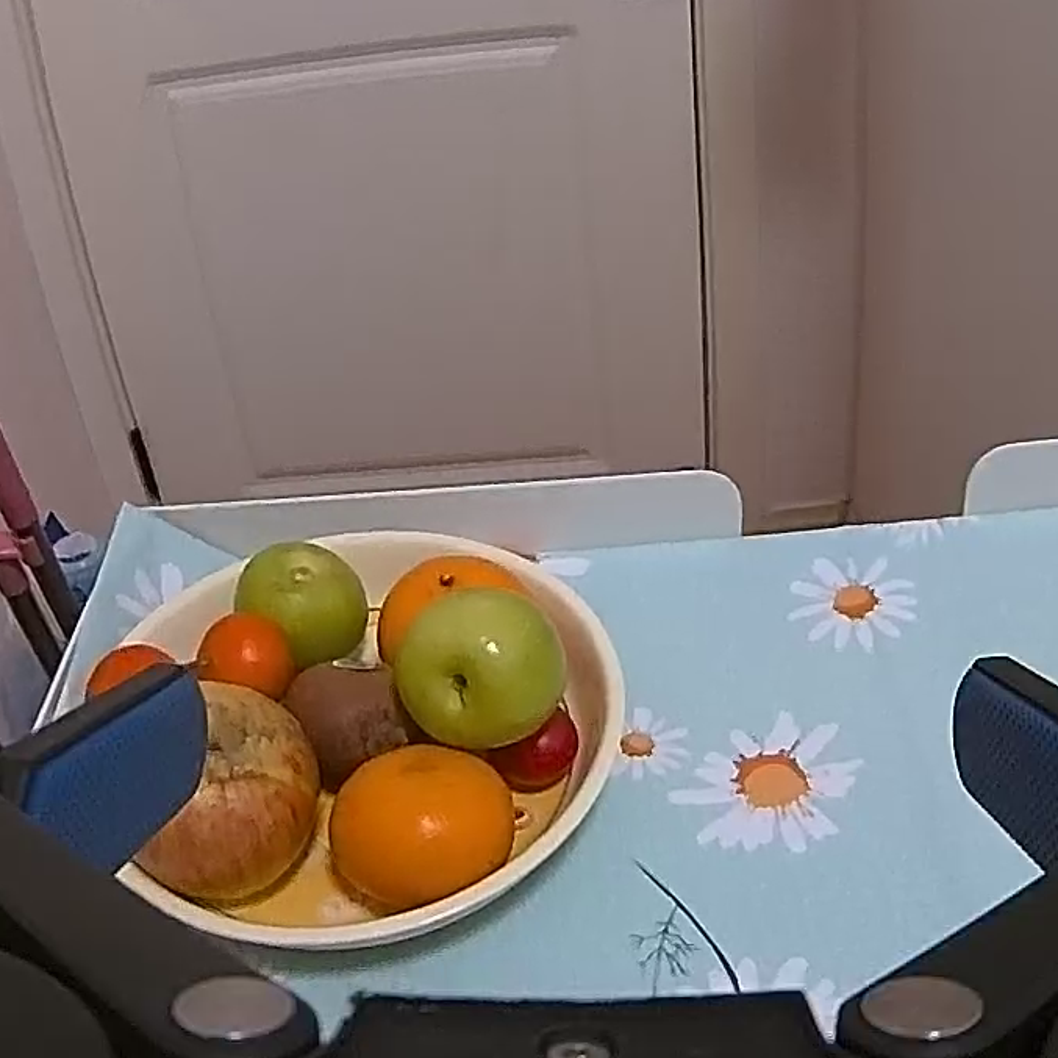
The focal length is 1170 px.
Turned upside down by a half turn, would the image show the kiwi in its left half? no
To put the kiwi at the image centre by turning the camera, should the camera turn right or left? left
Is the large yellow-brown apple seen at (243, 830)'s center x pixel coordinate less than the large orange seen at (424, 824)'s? yes
